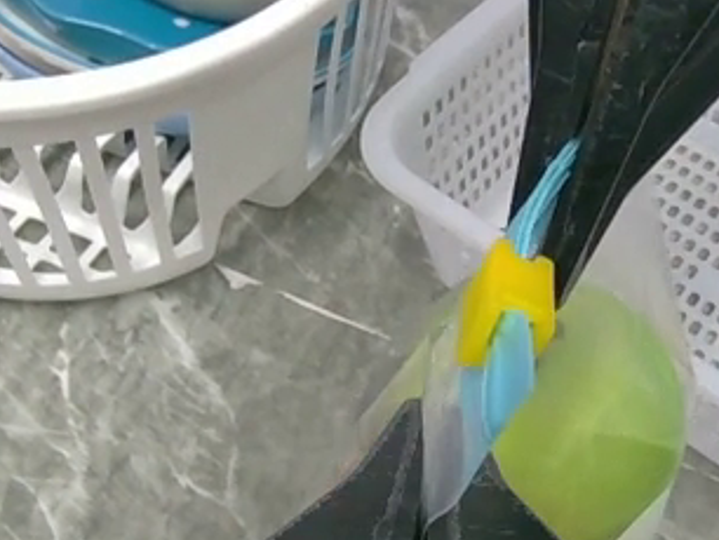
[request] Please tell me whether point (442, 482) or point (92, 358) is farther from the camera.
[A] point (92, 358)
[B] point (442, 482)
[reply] A
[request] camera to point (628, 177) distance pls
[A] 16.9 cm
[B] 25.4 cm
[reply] A
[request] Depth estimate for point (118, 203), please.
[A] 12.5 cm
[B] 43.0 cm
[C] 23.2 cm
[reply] B
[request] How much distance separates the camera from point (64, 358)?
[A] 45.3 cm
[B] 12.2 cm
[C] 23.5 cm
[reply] A
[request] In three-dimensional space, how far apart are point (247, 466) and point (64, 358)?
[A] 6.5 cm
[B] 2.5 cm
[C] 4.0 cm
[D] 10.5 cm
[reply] D
